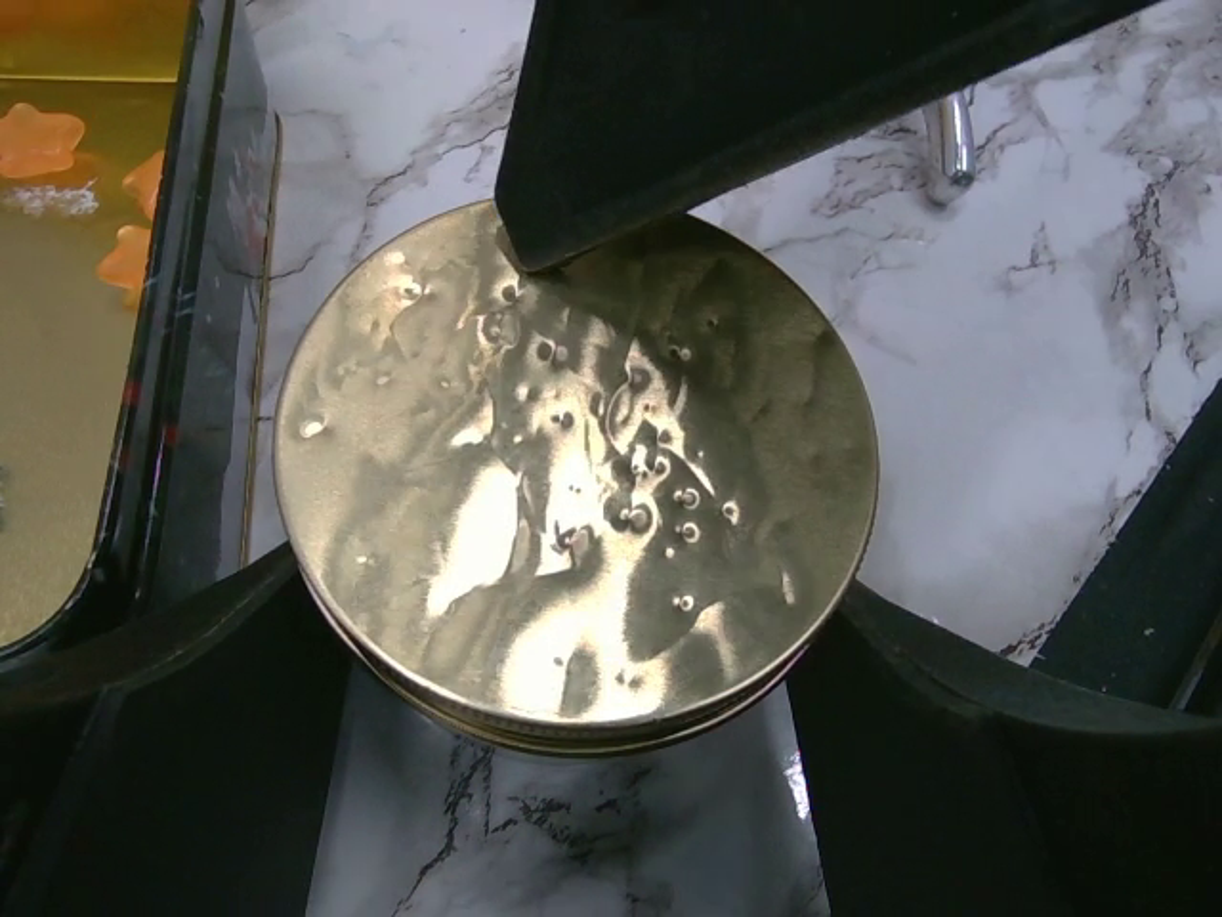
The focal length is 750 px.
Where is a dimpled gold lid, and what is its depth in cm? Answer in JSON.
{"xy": [579, 491], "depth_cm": 9.6}
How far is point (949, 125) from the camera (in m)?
0.219
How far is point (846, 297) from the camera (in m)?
0.205
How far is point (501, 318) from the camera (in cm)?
10.6
